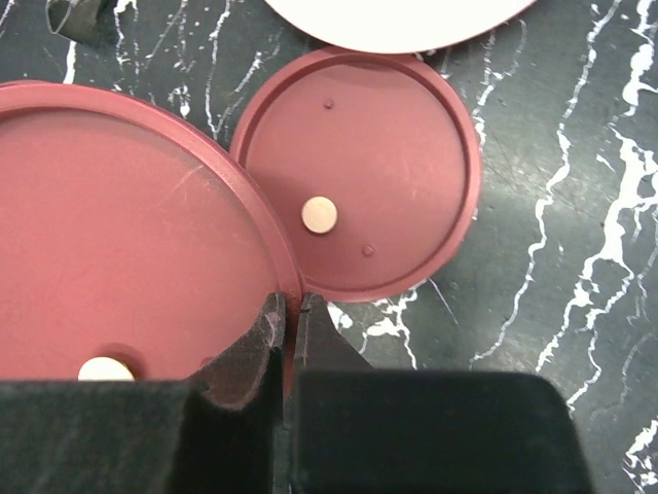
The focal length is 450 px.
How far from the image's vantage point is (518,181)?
246mm

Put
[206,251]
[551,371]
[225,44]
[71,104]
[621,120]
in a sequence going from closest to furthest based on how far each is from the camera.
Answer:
[71,104]
[206,251]
[621,120]
[551,371]
[225,44]

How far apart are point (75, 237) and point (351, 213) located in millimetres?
154

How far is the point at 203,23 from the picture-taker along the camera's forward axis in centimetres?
27.6

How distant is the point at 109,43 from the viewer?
292 millimetres

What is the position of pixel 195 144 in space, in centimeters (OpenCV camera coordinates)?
(-3.8, -2.9, 12.7)

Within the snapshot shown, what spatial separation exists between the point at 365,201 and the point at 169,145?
0.475 ft

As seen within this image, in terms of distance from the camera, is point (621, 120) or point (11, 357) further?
point (621, 120)

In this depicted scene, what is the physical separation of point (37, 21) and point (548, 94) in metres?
0.333

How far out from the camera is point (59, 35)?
11.82 inches

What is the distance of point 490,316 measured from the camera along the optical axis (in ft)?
0.842

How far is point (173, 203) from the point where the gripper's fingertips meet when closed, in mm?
52

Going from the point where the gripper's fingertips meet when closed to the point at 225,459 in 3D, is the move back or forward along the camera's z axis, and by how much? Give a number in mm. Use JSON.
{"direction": "back", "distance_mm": 100}

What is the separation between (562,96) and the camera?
0.237m

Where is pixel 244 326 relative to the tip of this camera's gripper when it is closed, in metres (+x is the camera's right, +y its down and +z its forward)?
(-0.018, 0.008, 0.005)

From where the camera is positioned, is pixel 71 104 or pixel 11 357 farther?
pixel 11 357

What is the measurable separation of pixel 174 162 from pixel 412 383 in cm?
12.3

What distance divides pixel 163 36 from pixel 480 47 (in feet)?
0.637

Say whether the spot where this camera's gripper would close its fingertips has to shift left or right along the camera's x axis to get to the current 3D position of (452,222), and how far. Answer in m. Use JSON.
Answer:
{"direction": "right", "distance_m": 0.080}

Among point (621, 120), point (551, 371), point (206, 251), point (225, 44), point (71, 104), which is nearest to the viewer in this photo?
point (71, 104)

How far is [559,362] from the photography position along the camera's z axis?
251 millimetres

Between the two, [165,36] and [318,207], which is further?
[165,36]

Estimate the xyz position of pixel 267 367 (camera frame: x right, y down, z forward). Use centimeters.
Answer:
(-1.2, 2.3, 8.4)

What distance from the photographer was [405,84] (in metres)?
0.251

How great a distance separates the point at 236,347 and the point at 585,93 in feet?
0.758

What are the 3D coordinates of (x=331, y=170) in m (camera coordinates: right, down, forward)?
(0.001, -0.045, 0.265)

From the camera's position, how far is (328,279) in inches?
10.63
